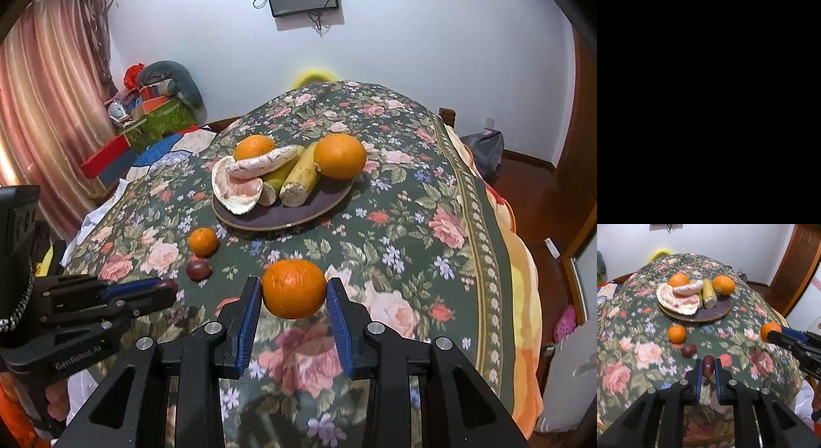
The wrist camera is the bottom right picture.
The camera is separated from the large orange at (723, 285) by 252 millimetres.
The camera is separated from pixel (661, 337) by 191 millimetres.
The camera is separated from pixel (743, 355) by 191 millimetres.
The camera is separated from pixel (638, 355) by 151 millimetres.
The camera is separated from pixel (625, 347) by 150 millimetres.
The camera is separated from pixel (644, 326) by 195 millimetres.
